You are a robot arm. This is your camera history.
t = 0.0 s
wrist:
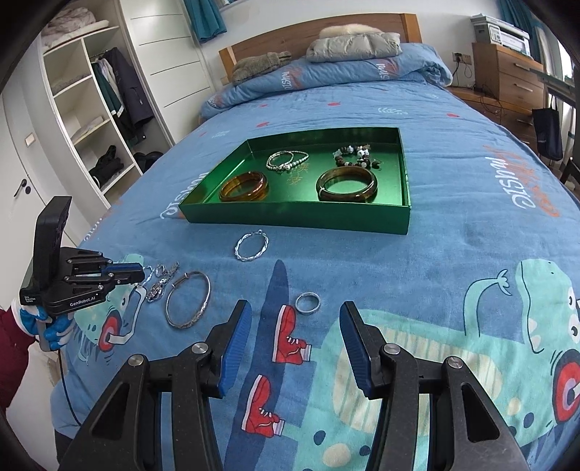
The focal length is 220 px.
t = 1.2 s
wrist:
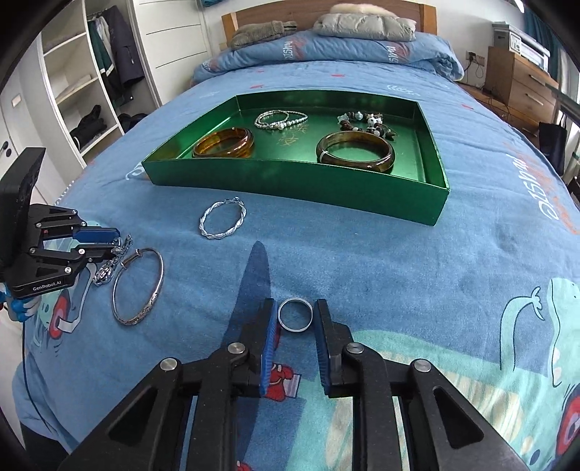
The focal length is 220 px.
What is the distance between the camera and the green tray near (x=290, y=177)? About 15.8 cm from the camera.
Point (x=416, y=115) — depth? Roughly 22.7 cm from the viewpoint.
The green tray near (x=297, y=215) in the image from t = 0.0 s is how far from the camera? The green tray near (x=297, y=215) in the image from t = 0.0 s sits about 23.0 cm away.
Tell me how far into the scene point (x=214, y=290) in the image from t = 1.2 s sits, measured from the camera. Its depth is about 13.2 cm.
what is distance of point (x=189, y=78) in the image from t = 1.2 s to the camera Roughly 119.9 cm.
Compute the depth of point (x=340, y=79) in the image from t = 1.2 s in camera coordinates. 47.4 cm or so.
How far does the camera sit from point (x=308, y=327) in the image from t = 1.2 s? Roughly 11.3 cm from the viewpoint.
